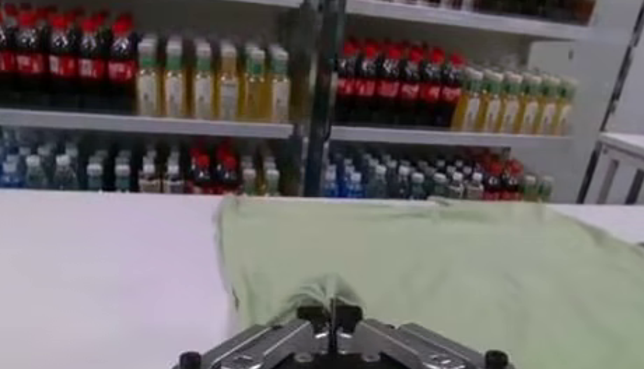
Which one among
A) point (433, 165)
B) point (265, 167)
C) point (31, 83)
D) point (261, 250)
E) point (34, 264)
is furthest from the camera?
point (433, 165)

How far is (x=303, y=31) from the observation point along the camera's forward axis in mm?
1265

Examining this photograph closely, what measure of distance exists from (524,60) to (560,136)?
41.4 cm

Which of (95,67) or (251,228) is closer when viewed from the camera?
(251,228)

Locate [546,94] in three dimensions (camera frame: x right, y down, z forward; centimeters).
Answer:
(73.6, -29.5, 155.7)

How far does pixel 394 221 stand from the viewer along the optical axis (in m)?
0.63

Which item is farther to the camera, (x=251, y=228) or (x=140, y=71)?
(x=140, y=71)

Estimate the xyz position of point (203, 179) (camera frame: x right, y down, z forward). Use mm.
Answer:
(-345, -14, 1330)

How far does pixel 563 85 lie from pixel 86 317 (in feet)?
5.28

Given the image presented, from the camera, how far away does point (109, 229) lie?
1.659 feet

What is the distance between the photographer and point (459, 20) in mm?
1404

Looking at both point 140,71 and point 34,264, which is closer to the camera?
point 34,264

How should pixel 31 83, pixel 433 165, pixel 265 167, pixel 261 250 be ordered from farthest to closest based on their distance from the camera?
pixel 433 165
pixel 265 167
pixel 31 83
pixel 261 250

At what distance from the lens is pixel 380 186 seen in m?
1.49

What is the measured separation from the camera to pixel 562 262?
583 mm

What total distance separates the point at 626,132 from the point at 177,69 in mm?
2317

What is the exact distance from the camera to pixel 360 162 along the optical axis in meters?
1.58

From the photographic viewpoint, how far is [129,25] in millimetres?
1239

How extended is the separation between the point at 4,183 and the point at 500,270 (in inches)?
48.76

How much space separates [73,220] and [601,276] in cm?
62.3

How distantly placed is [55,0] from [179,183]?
670 millimetres

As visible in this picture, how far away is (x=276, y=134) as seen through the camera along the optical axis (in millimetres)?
1343

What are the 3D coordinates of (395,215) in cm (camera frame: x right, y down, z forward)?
(10.1, 4.4, 64.6)
